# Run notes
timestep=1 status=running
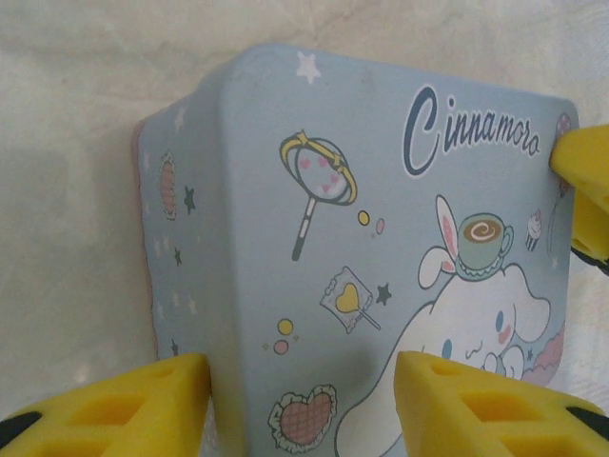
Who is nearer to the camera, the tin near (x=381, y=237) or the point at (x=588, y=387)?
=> the tin near (x=381, y=237)
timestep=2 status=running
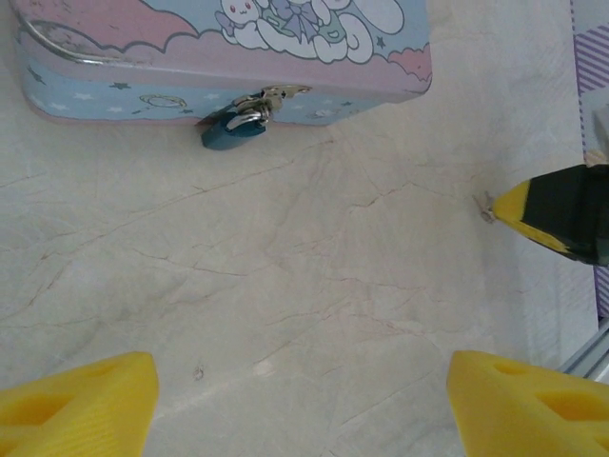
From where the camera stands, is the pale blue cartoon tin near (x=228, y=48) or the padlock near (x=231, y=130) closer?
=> the pale blue cartoon tin
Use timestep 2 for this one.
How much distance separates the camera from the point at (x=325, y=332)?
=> 24.0cm
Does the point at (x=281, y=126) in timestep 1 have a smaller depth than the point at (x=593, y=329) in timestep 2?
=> yes
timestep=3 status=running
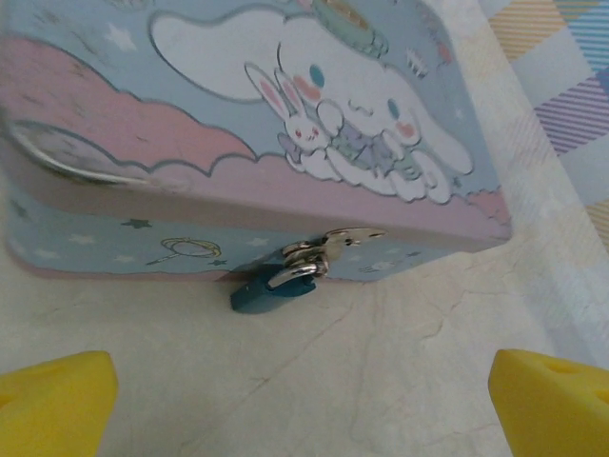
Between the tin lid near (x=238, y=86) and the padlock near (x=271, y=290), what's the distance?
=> 7.2cm
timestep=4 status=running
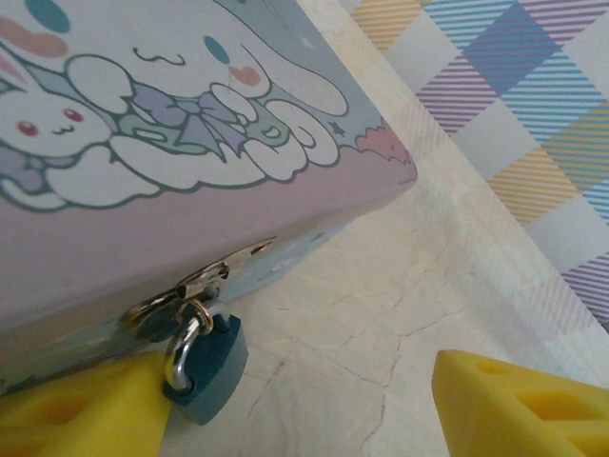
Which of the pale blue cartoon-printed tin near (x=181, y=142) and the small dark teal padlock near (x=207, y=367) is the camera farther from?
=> the small dark teal padlock
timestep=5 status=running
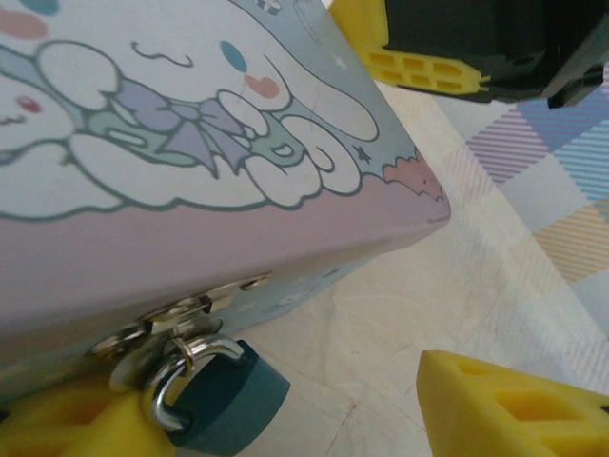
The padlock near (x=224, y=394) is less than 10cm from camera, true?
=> yes
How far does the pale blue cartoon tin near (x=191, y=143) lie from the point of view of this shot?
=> 5.6cm
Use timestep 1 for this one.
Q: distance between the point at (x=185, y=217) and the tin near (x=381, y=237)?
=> 4.7cm
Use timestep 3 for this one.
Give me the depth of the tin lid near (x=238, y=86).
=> 8.7cm
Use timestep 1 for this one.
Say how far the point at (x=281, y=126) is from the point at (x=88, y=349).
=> 10.4cm
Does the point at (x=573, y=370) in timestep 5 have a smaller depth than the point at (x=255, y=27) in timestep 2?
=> no
